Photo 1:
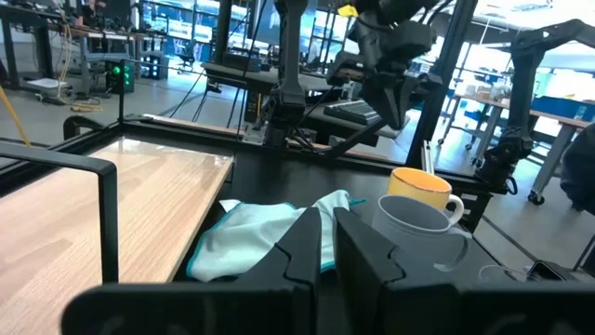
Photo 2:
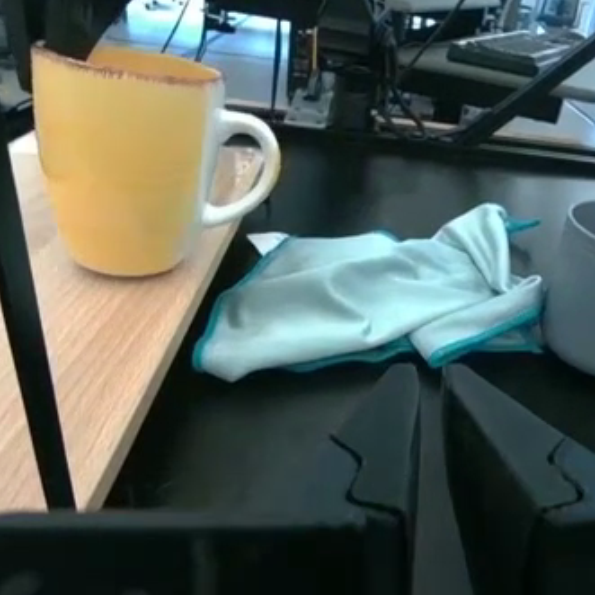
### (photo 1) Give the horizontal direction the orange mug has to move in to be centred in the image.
left

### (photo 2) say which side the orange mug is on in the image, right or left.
left

